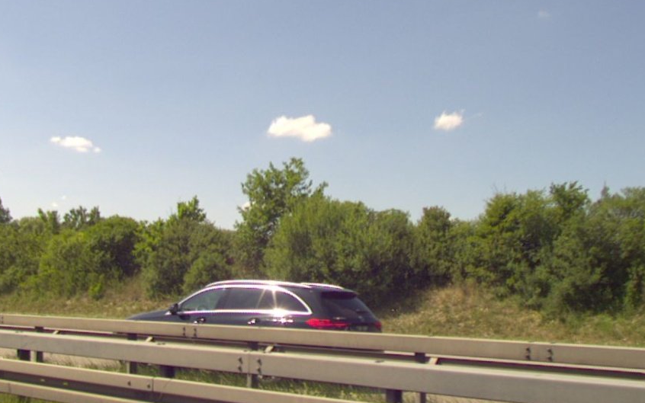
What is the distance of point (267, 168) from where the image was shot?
1692 inches

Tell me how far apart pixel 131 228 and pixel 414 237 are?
68.4ft

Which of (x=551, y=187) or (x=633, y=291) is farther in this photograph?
(x=551, y=187)

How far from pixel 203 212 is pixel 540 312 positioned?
79.6 feet

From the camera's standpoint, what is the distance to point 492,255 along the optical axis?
1330 inches

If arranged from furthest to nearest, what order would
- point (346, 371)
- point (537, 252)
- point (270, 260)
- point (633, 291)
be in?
point (270, 260)
point (537, 252)
point (633, 291)
point (346, 371)

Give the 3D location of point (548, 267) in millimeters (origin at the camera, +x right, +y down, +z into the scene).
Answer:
(9202, 2700, 32520)

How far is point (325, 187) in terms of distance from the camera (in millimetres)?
42751

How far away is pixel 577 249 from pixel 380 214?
10.4m

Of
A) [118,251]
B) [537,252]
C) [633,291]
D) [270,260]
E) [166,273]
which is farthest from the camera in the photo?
[118,251]

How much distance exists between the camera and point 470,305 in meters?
33.3

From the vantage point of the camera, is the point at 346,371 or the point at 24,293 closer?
the point at 346,371

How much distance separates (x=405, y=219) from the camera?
38678 mm

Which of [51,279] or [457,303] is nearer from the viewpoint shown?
[457,303]

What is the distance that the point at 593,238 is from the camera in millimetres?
30562

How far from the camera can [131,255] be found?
4898cm

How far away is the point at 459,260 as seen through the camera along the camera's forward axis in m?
35.5

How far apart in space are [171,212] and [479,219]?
2089 centimetres

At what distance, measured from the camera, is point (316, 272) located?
3614 centimetres

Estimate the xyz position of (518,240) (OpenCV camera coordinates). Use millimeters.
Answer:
(8242, 1674, 33749)

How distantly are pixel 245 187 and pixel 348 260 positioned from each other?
898 cm

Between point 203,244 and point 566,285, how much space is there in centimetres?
2216

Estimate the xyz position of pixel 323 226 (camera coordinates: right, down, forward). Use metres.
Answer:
(-0.04, 1.22, 37.44)
